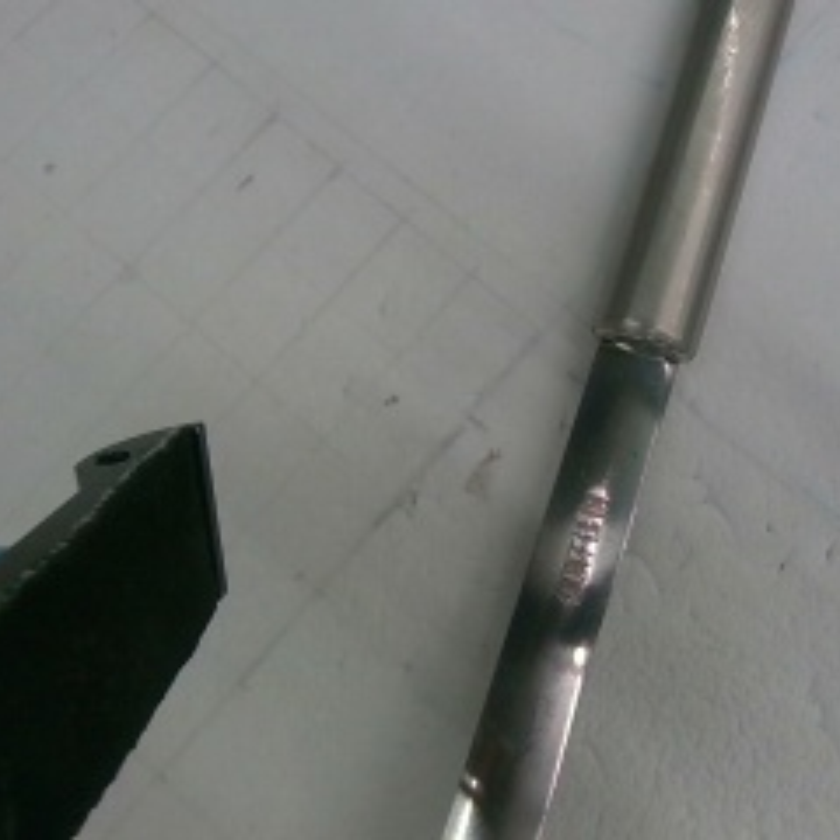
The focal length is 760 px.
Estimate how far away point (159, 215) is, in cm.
16.6
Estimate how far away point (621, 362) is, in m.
0.152
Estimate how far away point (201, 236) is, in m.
0.166
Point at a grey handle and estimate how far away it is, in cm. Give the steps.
Position in the image: (652, 313)
Endpoints: (656, 157), (739, 183)
Size in the image = √((739 - 656)² + (183 - 157)²) = 87 px
Physical size ≈ 1.8 cm
Depth = focal length · physical size / size in the image = 760 · 1.8 / 87 = 15.7 cm
